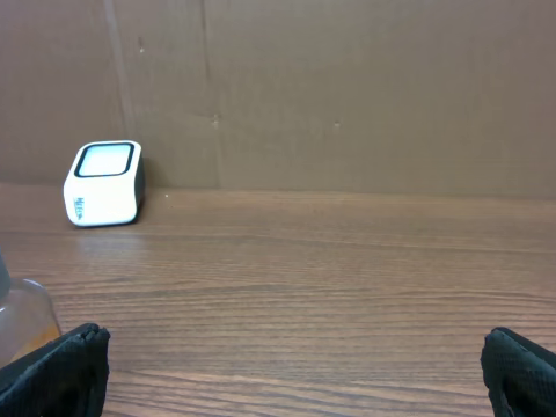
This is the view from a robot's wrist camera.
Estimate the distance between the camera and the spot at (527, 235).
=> Looks like 48.2 cm.
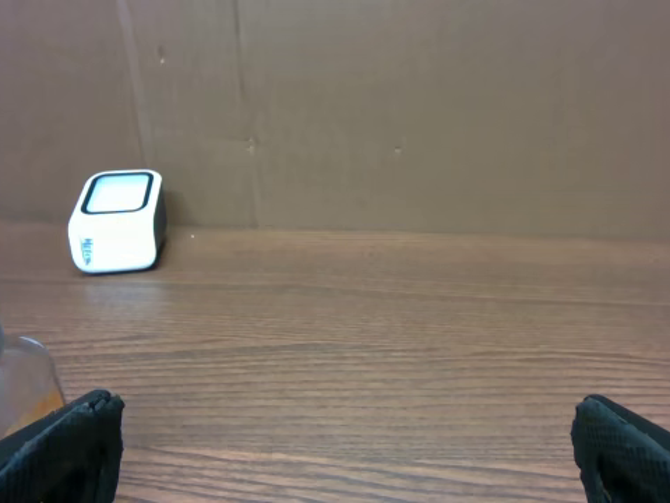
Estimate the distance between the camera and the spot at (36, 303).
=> Looks like 47.8 cm.
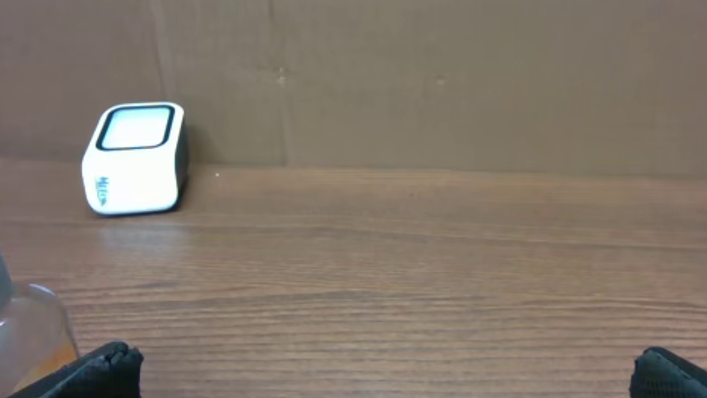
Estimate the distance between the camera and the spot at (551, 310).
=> Looks like 37.6 cm.
